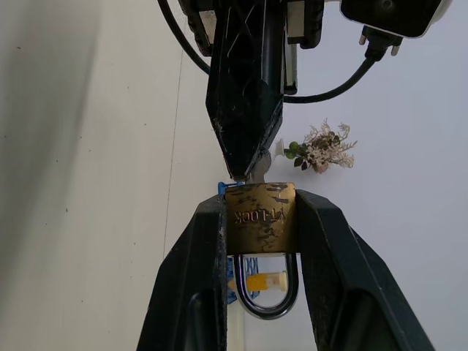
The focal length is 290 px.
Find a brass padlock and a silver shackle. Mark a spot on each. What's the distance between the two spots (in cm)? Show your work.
Brass padlock: at (259, 218), depth ≈ 9.1 cm
Silver shackle: at (269, 313), depth ≈ 9.7 cm
Offset across the image ≈ 3.4 cm
Depth offset = 9.7 - 9.1 = 0.6 cm
Straight-line distance = √(offset across the image² + depth offset²) = √(3.4² + 0.6²) = 3.5 cm
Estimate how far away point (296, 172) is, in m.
0.771
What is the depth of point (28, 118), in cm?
18.7
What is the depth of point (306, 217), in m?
0.086
